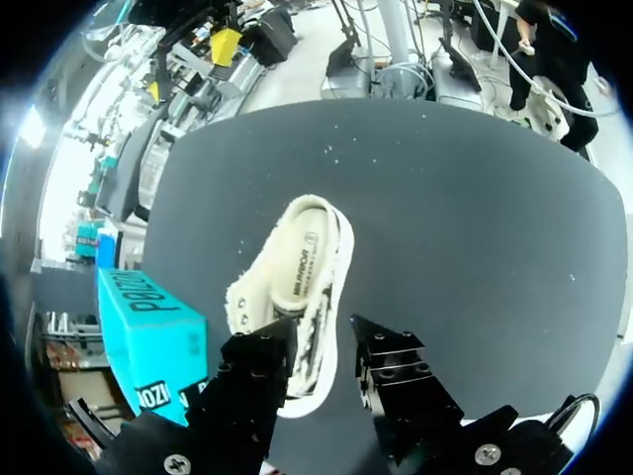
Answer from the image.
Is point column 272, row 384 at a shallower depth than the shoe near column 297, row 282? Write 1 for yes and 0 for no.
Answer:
1
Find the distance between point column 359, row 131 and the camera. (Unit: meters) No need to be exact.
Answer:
Around 0.25 m.
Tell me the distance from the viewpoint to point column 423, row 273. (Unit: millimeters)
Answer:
Around 201 mm.
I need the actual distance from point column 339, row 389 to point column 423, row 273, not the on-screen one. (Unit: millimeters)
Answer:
Around 172 mm.
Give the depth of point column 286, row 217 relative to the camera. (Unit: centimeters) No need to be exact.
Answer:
Around 22 cm.
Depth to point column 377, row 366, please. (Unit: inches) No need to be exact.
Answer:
Around 3 in.
